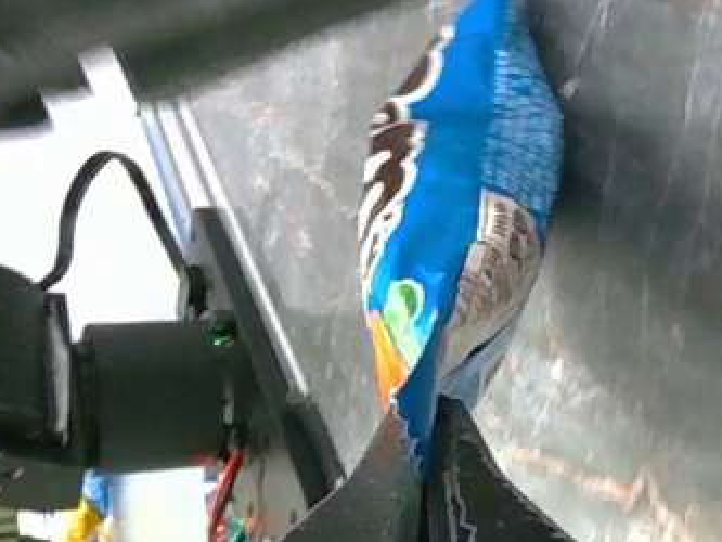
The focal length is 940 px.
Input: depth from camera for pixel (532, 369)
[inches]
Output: 8.1 inches
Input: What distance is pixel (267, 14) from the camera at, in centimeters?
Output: 22.2 centimeters
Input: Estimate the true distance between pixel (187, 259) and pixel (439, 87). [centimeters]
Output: 32.5 centimeters
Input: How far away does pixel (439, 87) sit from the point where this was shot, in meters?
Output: 0.175 meters
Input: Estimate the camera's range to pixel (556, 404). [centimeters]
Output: 19.7 centimeters
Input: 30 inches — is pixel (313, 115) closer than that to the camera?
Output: Yes
